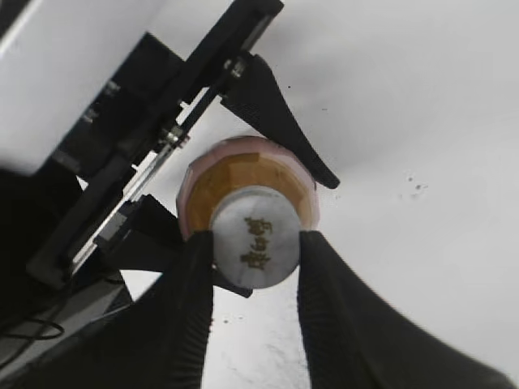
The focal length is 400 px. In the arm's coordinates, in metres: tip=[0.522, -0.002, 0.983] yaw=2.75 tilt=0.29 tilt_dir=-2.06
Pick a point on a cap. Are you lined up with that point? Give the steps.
Cap: at (256, 237)
Where the gripper would land: (257, 263)
Offset right in the image ≈ 0.000 m
Offset up in the image ≈ 0.009 m
Image right, in the arm's axes = (cos(yaw), sin(yaw)) = (cos(2.75), sin(2.75)) = (-0.924, 0.382)
Image up, in the arm's axes = (-sin(yaw), cos(yaw)) = (-0.382, -0.924)
Move = offset right · image right + offset up · image up = 0.000 · (-0.924, 0.382) + 0.009 · (-0.382, -0.924) = (-0.003, -0.008) m
Goal = tip + move = (0.522, -0.002) + (-0.003, -0.008) = (0.519, -0.010) m
Distance to move = √((-0.003)² + (-0.008)²) = 0.009 m
Lined up (within 0.02 m)? 0.009 < 0.02, so yes
